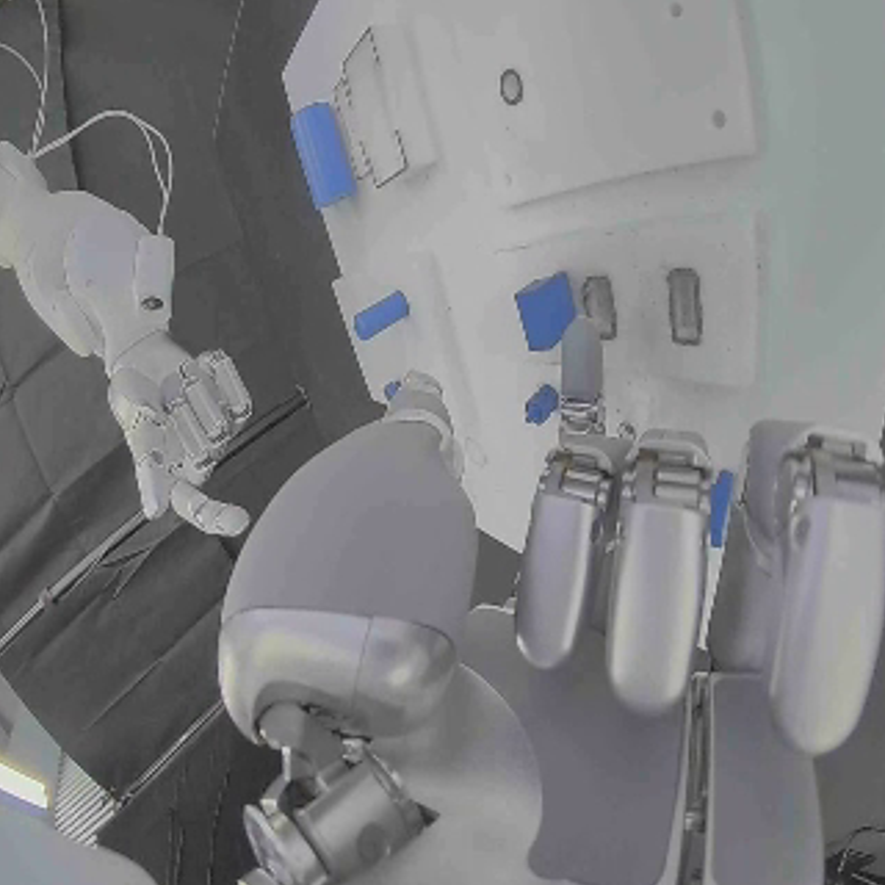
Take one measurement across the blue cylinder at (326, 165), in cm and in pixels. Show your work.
Actual span ≈ 5.6 cm
Edge pixels: (308, 105), (337, 200)
Apparent span = √((337 - 308)² + (200 - 105)²) = 99 px
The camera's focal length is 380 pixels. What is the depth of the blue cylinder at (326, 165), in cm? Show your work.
Depth = focal length × actual span / apparent span = 380 × 5.6 / 99 = 21.5 cm
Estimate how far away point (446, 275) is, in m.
0.214
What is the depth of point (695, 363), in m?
0.122
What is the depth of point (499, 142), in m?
0.142
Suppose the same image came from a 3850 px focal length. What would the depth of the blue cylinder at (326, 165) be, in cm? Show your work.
Depth = focal length × actual span / apparent span = 3850 × 5.6 / 99 = 217.8 cm
